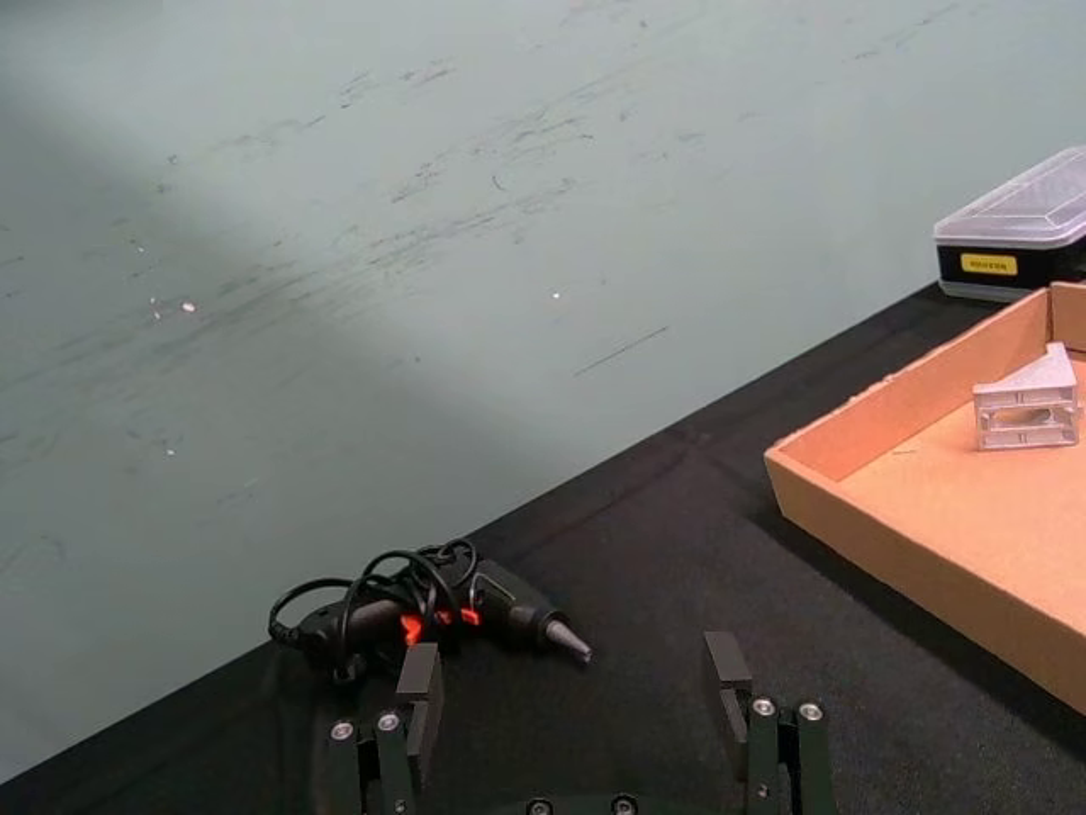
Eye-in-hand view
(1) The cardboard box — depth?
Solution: 32.9 cm or so.
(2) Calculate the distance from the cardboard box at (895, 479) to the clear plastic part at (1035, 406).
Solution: Roughly 6.8 cm.
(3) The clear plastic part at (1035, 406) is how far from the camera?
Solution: 29.9 cm.
